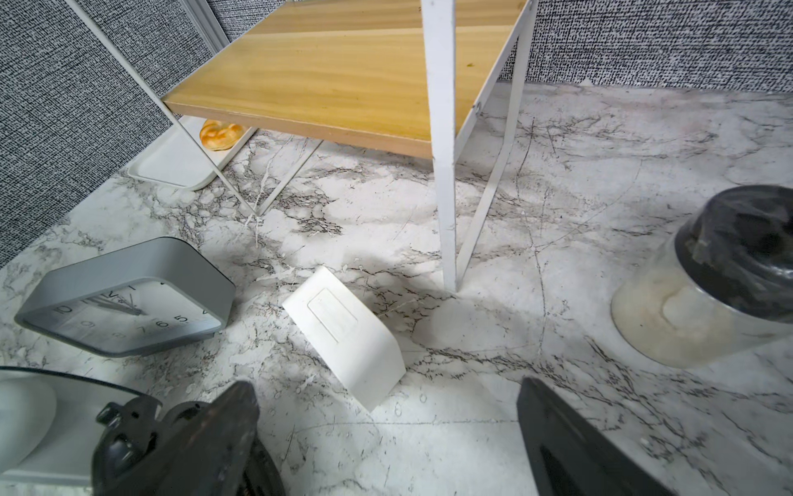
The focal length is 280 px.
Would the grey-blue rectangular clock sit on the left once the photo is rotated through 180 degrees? No.
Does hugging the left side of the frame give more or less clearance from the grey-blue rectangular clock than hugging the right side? Less.
